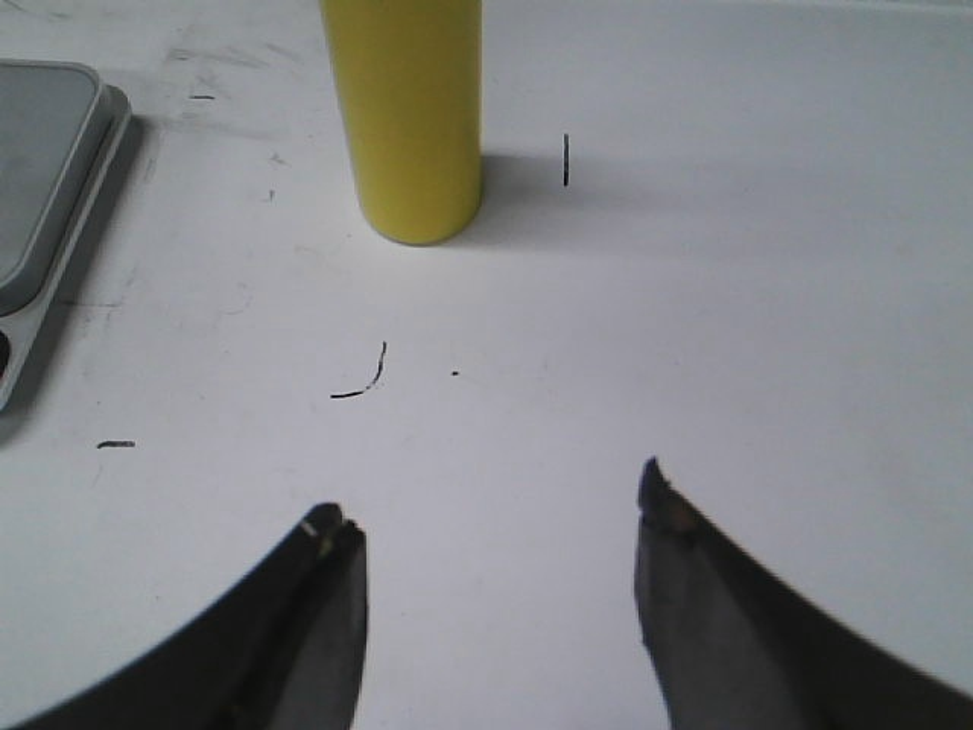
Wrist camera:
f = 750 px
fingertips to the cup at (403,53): 21.6 centimetres
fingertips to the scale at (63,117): 35.7 centimetres
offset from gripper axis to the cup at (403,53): left by 3.3 centimetres, then up by 7.5 centimetres
